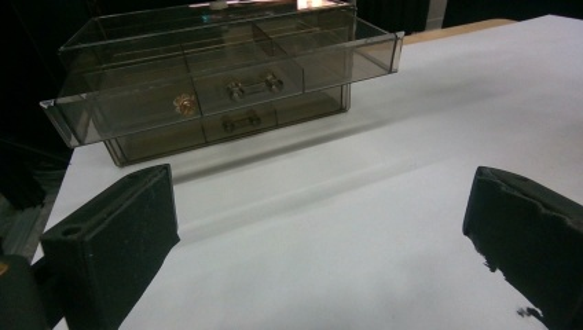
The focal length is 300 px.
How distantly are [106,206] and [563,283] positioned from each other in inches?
3.93

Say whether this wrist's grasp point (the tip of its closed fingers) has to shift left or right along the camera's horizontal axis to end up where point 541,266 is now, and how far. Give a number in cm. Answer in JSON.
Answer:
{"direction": "right", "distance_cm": 4.6}

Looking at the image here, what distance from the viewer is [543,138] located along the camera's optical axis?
0.27m

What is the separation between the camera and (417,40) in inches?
21.67

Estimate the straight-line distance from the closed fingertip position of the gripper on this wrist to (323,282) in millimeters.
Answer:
85

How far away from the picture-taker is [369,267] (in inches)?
7.00

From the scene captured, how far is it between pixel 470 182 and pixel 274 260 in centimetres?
16.1

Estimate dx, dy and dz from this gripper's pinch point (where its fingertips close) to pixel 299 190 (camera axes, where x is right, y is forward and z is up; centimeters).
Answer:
(-0.4, 12.2, -1.2)

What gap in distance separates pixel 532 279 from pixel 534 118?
296 millimetres

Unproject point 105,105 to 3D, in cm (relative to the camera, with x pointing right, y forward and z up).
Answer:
(-10.9, 17.3, 3.5)

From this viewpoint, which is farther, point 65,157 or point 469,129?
point 65,157

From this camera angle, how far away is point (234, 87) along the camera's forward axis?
195 millimetres

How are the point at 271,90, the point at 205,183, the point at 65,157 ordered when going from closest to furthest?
the point at 271,90, the point at 205,183, the point at 65,157

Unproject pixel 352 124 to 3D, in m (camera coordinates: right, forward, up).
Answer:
(0.063, 0.307, 0.042)

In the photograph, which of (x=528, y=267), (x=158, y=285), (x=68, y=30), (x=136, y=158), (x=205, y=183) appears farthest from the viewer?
(x=68, y=30)

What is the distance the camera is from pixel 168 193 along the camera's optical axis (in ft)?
0.28

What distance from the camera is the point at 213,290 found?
17.3 centimetres

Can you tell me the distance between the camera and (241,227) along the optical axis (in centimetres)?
20.9

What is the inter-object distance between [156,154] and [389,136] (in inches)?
8.78

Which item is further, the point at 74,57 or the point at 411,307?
the point at 74,57

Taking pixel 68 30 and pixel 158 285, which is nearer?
pixel 158 285

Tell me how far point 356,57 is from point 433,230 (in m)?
0.13

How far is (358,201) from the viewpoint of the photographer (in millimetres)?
221

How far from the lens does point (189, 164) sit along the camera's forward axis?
0.27 metres

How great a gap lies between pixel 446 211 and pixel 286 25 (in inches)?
8.44

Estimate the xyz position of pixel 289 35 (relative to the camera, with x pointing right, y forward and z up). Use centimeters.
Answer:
(-0.2, 28.9, 12.7)

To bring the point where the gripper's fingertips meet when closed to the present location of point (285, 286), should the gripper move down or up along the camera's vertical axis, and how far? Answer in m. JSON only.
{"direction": "down", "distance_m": 0.063}
